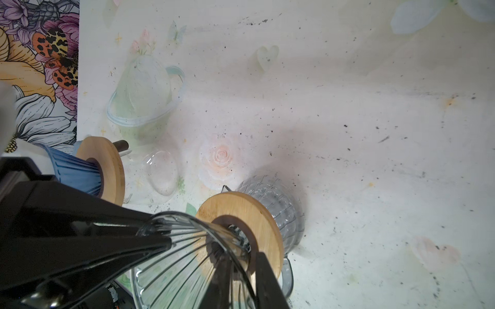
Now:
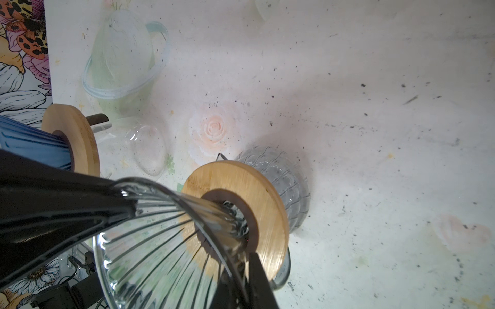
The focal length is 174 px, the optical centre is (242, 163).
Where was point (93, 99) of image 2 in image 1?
[114, 126]
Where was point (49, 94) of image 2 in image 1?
[73, 119]
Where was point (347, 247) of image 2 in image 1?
[339, 265]
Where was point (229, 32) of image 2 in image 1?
[236, 78]
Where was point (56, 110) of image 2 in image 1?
[92, 141]
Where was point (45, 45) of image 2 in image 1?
[75, 78]
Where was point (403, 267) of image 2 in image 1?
[388, 284]
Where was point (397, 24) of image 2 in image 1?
[368, 80]
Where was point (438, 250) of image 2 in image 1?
[416, 268]
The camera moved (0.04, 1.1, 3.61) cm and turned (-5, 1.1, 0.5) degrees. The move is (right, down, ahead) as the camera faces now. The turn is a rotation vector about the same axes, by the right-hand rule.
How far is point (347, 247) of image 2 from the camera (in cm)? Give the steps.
Match in image 1: (339, 265)
Lens distortion: small, but non-square pixels can throw off triangulation
Depth ≈ 20.3 cm
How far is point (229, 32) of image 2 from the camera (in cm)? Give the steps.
Match in image 1: (236, 78)
Lens distortion: small, but non-square pixels can throw off triangulation
Depth ≈ 23.0 cm
